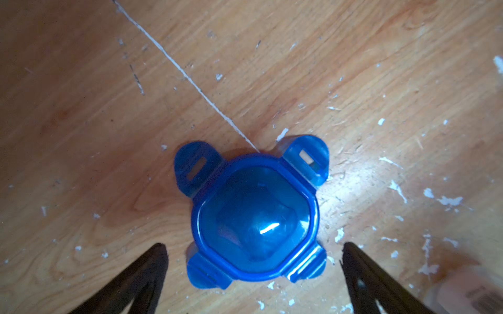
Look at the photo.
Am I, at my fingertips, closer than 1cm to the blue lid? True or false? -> False
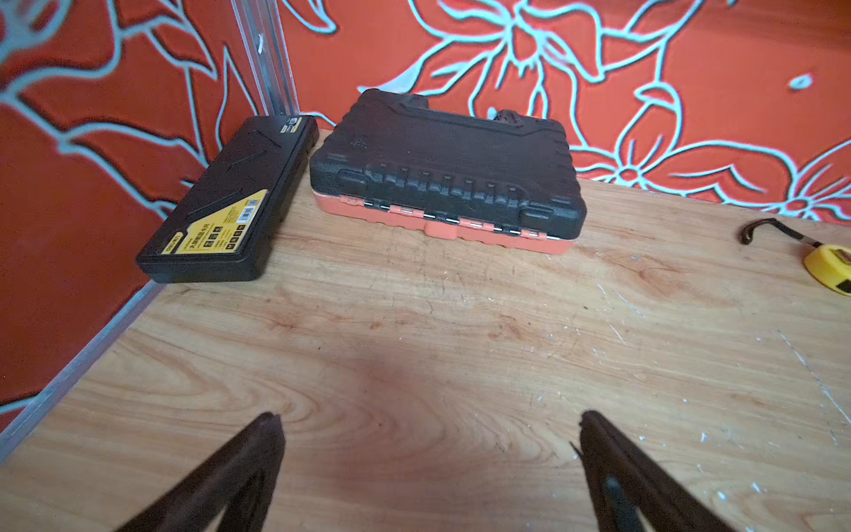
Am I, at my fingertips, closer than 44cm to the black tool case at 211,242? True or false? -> True
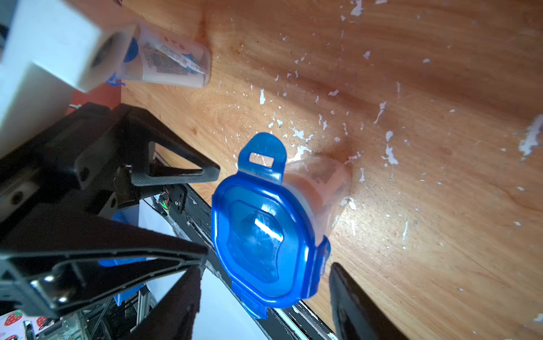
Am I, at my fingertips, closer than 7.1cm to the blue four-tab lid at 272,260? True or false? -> True
